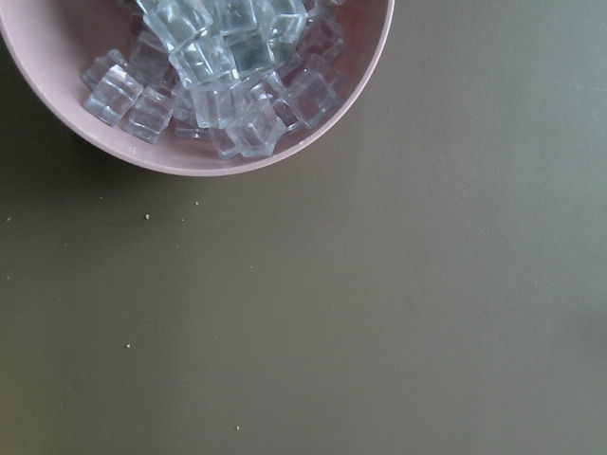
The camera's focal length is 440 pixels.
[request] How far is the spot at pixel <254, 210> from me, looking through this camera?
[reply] 0.329 m
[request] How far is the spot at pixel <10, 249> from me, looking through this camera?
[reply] 0.320 m
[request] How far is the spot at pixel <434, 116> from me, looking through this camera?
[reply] 0.328 m
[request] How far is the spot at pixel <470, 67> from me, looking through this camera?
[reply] 0.326 m
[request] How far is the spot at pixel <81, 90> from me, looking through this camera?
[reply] 0.253 m
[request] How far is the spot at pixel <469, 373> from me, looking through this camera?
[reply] 0.355 m
